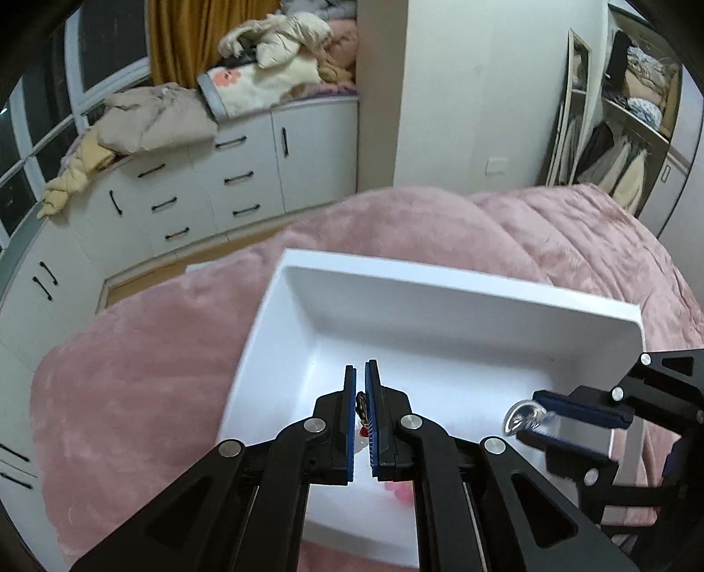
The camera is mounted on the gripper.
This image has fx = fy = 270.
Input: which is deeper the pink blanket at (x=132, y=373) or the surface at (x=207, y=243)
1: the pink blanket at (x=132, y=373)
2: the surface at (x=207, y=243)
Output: 2: the surface at (x=207, y=243)
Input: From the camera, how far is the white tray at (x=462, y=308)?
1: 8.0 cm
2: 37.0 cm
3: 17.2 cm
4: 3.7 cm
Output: 3: 17.2 cm
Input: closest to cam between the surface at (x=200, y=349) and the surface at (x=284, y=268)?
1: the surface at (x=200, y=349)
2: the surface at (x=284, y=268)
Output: 2: the surface at (x=284, y=268)
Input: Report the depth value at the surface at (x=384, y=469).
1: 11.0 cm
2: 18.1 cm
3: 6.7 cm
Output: 3: 6.7 cm
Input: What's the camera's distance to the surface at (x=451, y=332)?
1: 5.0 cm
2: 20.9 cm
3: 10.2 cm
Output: 2: 20.9 cm
